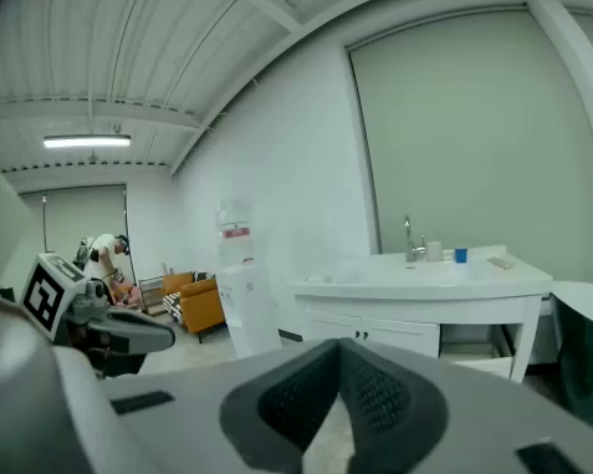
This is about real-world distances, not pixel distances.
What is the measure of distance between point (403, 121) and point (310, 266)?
124.3cm

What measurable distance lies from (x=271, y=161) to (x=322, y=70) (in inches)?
34.92

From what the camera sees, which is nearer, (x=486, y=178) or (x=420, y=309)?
(x=420, y=309)

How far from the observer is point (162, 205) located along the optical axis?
384.1 centimetres

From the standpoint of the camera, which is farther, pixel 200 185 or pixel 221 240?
pixel 200 185

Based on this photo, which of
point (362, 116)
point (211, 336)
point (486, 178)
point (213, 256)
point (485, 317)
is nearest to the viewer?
point (485, 317)

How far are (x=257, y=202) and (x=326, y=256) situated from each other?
93.2cm

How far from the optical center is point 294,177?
1.503 meters

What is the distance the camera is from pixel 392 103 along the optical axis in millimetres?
1026

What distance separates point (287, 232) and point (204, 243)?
6.579 feet

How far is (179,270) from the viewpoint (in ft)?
12.810

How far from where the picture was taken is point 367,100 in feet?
3.779

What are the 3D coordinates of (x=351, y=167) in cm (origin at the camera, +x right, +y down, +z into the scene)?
(34.2, -45.7, 114.3)

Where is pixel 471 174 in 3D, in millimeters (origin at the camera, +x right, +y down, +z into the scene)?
(958, -370, 745)

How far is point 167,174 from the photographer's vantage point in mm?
3922

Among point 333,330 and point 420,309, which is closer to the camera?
point 420,309

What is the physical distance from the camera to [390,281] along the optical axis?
24.61 inches

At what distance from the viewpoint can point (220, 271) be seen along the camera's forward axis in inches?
53.23

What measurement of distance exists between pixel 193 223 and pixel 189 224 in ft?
0.800

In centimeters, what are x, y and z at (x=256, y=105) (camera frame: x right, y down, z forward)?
(-47.7, -141.7, 184.0)

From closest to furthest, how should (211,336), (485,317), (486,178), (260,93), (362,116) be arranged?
1. (485,317)
2. (486,178)
3. (362,116)
4. (260,93)
5. (211,336)

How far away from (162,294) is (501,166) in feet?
15.109

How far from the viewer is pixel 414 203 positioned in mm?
995
